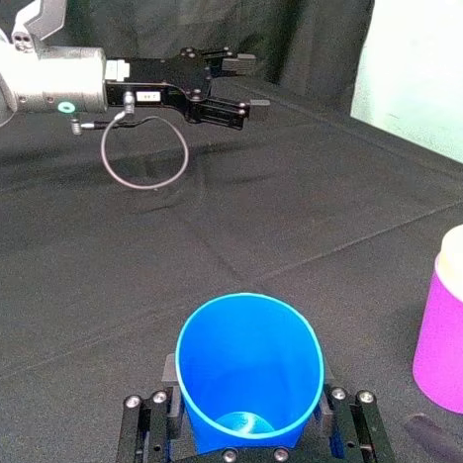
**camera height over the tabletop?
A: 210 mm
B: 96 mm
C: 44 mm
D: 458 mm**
A

